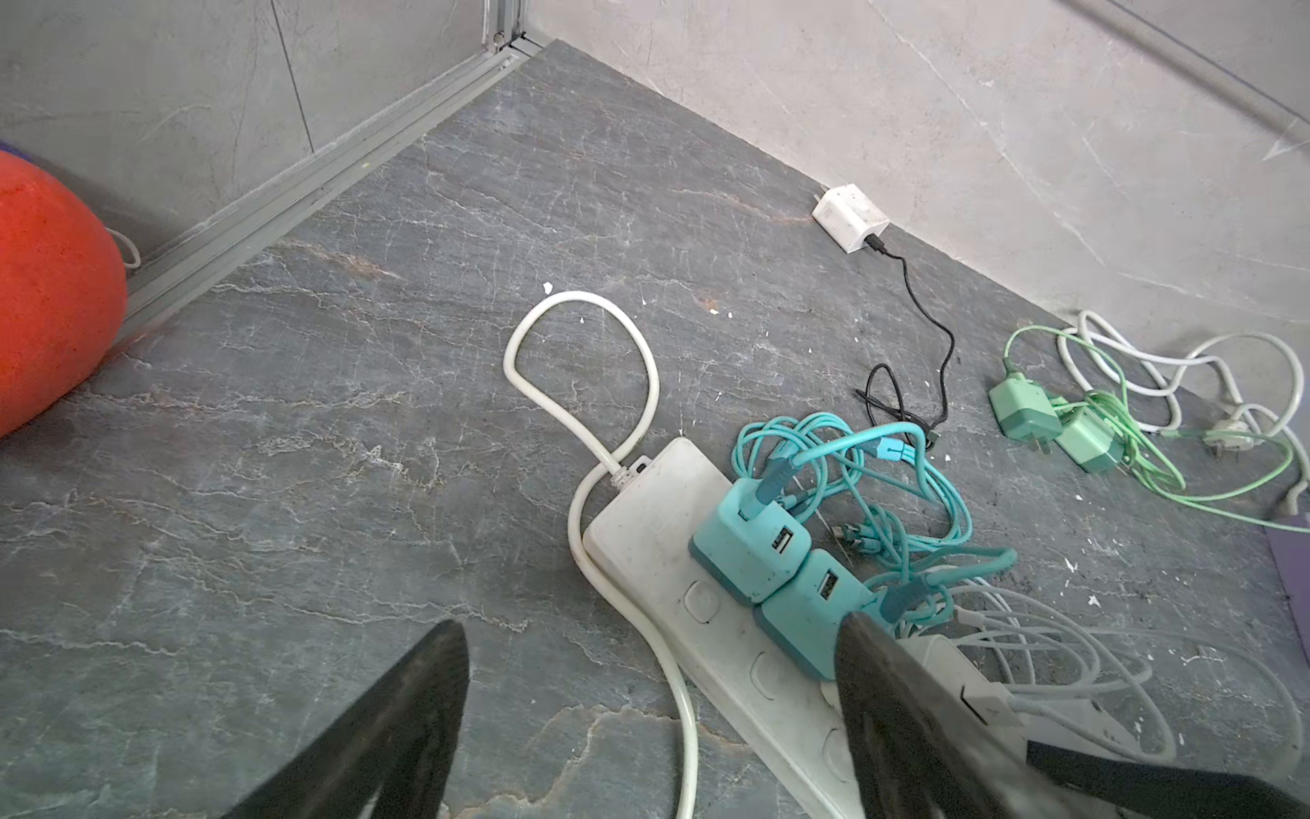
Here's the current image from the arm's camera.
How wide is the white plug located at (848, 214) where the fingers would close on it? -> approx. 5.9 cm
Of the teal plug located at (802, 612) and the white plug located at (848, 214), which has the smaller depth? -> the teal plug
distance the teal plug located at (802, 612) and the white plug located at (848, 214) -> approx. 38.7 cm
